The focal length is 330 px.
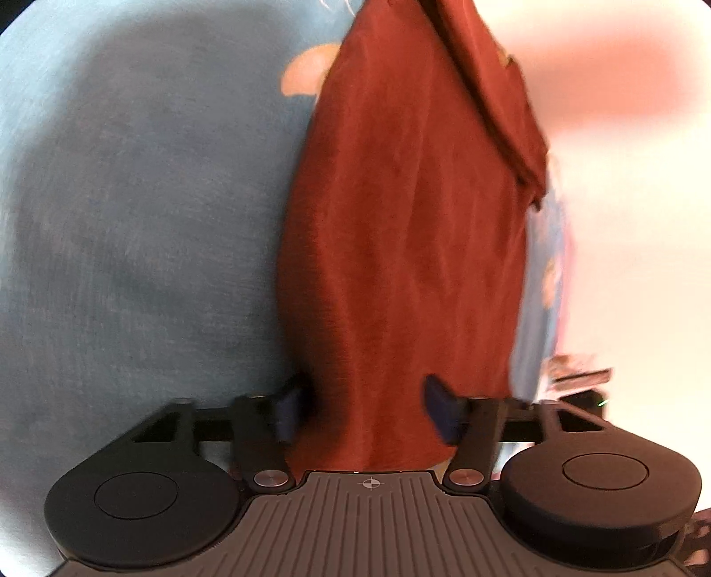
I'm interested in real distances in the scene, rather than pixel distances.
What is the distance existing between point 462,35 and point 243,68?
242 millimetres

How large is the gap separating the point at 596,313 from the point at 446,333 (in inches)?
37.78

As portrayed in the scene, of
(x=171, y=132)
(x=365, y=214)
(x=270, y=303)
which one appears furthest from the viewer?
(x=365, y=214)

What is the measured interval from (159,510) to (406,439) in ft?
0.670

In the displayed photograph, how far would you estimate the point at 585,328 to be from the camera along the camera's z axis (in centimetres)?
94.8

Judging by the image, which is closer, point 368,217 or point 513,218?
point 368,217

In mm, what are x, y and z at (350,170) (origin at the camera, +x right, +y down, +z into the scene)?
(-10, -70, 165)

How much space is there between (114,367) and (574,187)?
100.7 centimetres

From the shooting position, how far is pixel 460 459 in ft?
0.229

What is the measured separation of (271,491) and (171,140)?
0.119 m

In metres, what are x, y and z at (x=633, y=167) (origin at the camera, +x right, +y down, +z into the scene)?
(0.635, -0.329, 0.560)

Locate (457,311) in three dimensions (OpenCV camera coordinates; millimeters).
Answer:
(74, 7, 273)

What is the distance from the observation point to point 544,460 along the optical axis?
0.197 feet

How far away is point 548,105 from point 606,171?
28.7 cm

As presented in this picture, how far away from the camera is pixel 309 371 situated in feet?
0.485

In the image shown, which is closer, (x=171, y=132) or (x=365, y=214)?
(x=171, y=132)

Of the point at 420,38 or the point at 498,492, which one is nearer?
the point at 498,492

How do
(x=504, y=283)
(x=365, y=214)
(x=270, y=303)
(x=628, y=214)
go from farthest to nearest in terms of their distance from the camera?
(x=628, y=214)
(x=504, y=283)
(x=365, y=214)
(x=270, y=303)

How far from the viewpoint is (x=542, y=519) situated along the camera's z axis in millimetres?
44

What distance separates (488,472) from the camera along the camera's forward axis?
0.064 meters

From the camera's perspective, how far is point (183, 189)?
0.343 feet

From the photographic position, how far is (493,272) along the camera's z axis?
0.334 metres

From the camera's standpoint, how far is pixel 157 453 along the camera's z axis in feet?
0.203
